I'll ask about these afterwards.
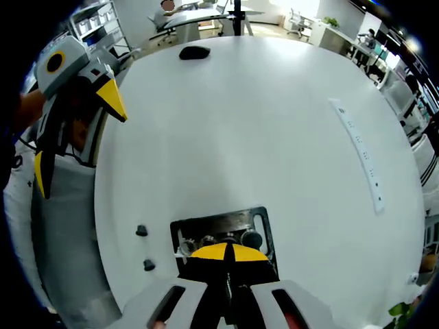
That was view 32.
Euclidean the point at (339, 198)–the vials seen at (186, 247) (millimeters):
247
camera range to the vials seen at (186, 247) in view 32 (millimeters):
136
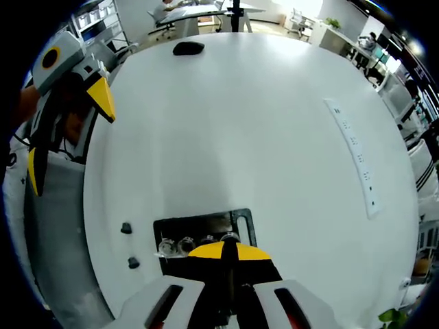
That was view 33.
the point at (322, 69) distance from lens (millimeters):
317
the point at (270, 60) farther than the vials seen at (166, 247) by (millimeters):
170
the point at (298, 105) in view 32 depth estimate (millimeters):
254
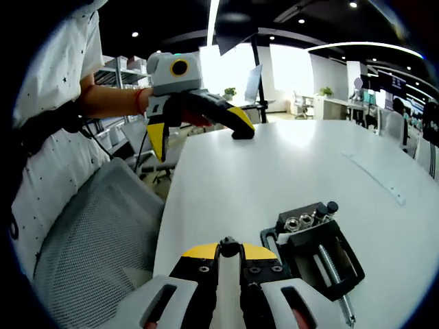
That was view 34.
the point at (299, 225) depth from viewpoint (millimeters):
166
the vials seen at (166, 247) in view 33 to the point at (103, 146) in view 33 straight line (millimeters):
245
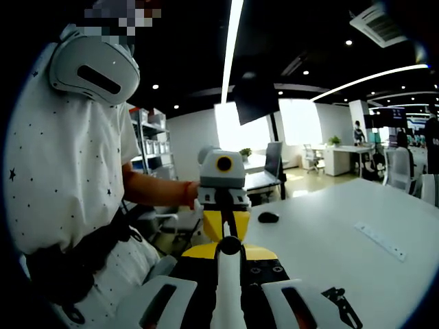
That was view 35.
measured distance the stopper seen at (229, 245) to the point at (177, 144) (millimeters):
4379
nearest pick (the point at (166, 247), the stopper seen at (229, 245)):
stopper seen at (229, 245)
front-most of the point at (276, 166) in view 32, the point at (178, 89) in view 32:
point at (276, 166) in view 32
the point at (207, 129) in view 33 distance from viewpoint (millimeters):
223
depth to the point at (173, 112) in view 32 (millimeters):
250
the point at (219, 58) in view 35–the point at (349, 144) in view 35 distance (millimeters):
5530
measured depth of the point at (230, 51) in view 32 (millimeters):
331
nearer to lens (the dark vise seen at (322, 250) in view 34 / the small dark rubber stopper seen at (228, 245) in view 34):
small dark rubber stopper
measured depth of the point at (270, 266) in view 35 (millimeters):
71
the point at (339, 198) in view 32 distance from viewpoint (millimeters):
194
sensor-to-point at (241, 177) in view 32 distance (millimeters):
208
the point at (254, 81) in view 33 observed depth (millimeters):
263
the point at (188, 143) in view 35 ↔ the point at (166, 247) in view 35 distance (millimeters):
3216
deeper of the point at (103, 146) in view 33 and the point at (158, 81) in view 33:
point at (158, 81) in view 33
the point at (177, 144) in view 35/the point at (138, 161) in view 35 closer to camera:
point at (138, 161) in view 35
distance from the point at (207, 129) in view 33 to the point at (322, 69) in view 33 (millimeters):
471
